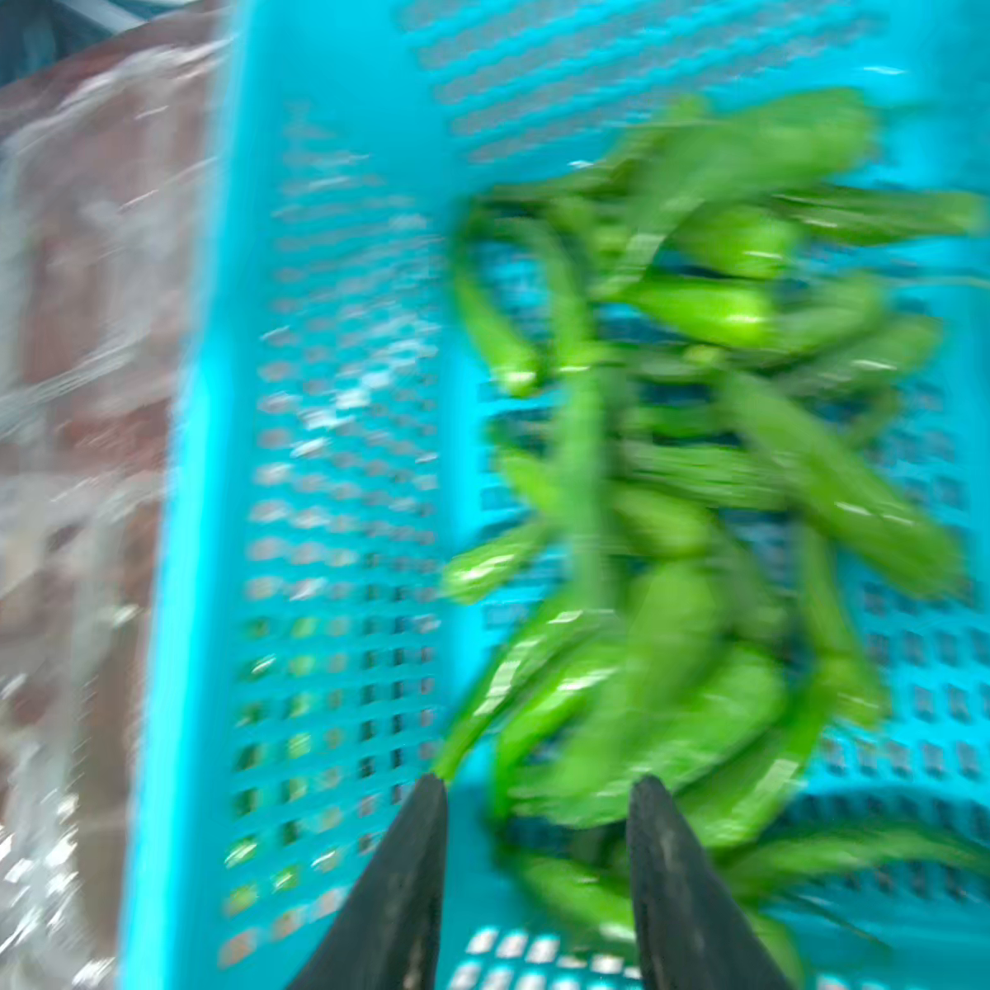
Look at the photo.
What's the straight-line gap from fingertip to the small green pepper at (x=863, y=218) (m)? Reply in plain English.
The gap is 0.203 meters.

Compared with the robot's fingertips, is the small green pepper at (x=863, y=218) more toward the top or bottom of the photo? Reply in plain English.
The small green pepper at (x=863, y=218) is closer to the top edge than the robot's fingertips.

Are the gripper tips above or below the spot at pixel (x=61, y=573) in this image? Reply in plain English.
The gripper tips appear below the spot at pixel (x=61, y=573) in the image.

